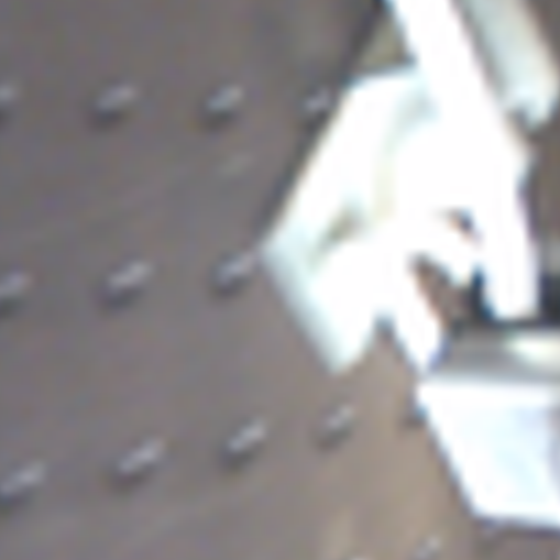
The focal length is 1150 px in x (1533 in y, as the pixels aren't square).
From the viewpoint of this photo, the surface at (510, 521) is 27 cm away.
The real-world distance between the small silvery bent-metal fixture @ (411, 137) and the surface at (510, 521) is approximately 8 cm.
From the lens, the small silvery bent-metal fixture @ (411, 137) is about 24 cm away.
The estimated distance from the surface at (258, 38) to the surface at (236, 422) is 6 cm.
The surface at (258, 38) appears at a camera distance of 23 cm.
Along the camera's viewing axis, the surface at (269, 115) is 23 cm out.
